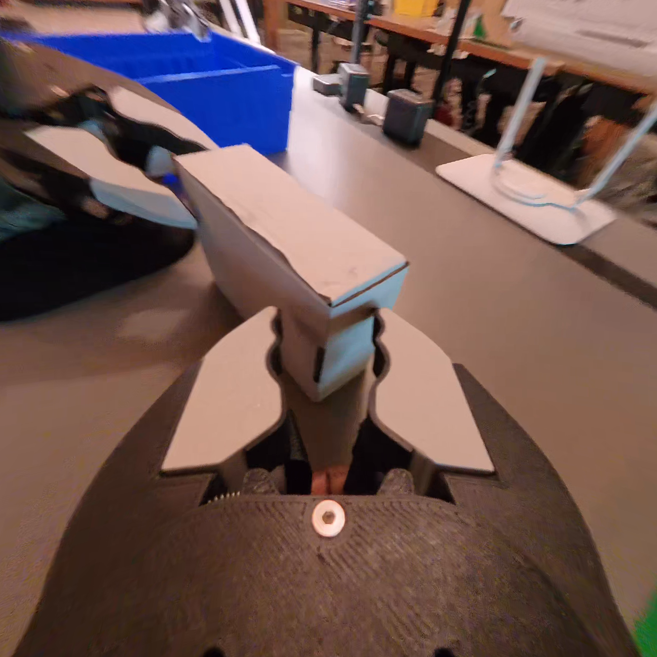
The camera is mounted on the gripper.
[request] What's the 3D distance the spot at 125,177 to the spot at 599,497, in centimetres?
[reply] 35.8
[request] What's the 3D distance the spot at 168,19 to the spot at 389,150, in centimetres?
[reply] 98.5
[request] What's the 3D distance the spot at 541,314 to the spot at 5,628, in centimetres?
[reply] 41.1
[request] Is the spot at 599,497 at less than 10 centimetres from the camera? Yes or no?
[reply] no
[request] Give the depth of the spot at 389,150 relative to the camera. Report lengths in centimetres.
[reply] 47.8
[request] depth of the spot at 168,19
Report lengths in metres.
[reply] 0.870
